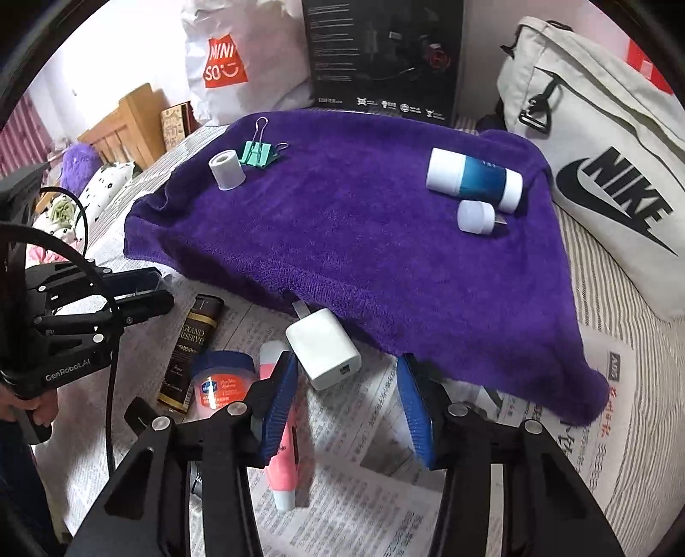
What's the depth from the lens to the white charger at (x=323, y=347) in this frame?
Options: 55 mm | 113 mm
113 mm
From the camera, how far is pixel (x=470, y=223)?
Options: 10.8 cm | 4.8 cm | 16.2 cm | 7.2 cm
16.2 cm
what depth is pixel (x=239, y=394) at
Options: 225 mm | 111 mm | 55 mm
111 mm
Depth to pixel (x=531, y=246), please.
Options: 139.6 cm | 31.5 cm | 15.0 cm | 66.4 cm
15.0 cm
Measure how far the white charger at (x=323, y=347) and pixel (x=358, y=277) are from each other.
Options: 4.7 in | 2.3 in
2.3 in
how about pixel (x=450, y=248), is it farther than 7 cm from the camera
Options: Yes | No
Yes
